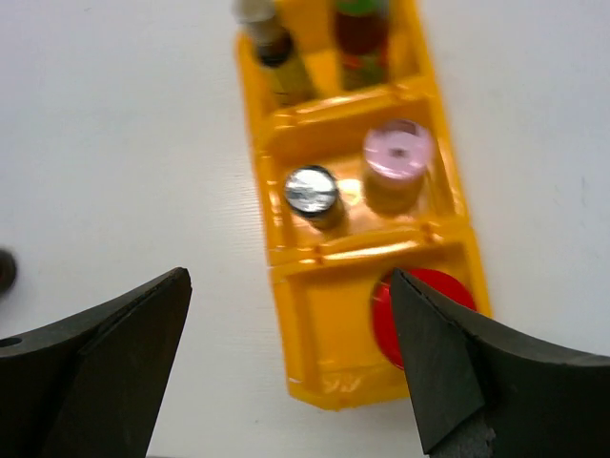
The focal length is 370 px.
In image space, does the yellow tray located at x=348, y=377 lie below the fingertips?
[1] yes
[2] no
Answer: 1
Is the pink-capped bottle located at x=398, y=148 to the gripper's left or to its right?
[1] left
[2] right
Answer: 2
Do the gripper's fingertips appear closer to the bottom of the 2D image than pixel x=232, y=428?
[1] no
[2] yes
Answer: 1
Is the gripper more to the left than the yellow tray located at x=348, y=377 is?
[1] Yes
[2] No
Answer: 1
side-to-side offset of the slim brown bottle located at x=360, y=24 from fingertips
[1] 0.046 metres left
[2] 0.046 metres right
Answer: 2
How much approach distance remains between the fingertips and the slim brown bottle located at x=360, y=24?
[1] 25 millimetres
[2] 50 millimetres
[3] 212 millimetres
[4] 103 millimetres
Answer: 3
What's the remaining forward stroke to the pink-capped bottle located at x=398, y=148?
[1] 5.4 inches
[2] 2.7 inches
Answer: 1
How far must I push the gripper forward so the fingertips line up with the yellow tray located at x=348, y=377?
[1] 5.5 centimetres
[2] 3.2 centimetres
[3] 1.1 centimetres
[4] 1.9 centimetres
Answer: 2
